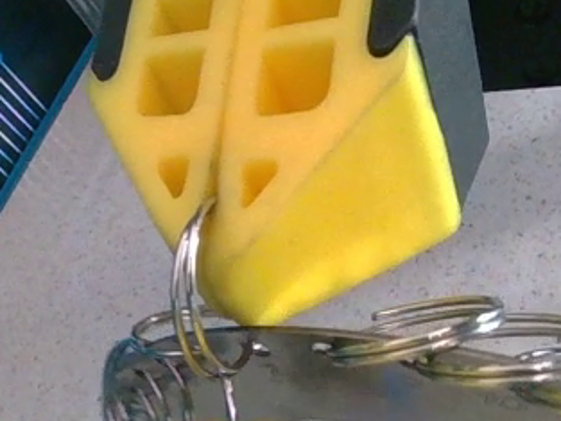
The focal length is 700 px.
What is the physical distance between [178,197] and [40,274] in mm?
594

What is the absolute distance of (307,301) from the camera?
0.095 meters

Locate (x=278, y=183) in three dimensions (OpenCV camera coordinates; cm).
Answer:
(0.0, -0.3, 8.5)

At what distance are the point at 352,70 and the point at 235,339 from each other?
42 mm

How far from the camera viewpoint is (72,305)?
0.595 m

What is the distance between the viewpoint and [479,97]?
0.120 meters

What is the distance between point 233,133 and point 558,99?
0.462 metres

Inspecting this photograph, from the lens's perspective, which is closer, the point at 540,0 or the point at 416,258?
the point at 540,0

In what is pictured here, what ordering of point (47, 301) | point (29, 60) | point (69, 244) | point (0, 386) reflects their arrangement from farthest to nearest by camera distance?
point (29, 60)
point (69, 244)
point (47, 301)
point (0, 386)

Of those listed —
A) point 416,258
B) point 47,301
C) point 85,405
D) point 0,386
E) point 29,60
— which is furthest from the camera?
point 29,60

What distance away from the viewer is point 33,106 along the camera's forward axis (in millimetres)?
859

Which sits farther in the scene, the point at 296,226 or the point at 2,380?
the point at 2,380

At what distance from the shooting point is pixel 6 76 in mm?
826

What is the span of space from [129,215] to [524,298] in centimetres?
36.1

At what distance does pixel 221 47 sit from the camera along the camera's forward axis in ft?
0.313

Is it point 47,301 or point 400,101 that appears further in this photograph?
point 47,301

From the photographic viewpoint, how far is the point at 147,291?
563 mm

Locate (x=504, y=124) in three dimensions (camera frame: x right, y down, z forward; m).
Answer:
(0.159, -0.061, 0.507)

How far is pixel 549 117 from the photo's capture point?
0.494 m

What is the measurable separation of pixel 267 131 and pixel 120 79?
2.7 centimetres

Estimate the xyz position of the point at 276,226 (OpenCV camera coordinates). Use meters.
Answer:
(-0.001, 0.002, 0.085)

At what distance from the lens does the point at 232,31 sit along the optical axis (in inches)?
3.78
